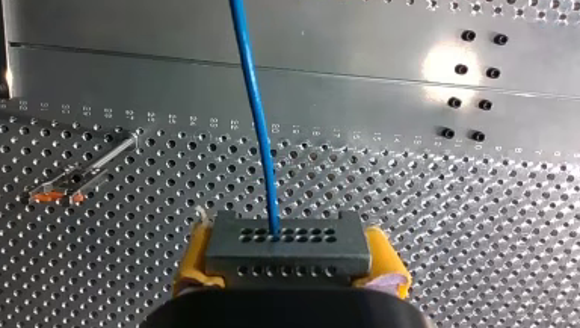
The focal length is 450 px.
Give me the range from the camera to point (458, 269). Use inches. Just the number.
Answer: 19.3
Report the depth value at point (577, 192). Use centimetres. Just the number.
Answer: 46.8
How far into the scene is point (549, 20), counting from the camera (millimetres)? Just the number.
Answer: 420
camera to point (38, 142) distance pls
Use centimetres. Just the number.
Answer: 43.9
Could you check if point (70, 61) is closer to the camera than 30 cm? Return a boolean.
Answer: false
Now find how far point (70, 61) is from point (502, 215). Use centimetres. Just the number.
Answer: 44.9
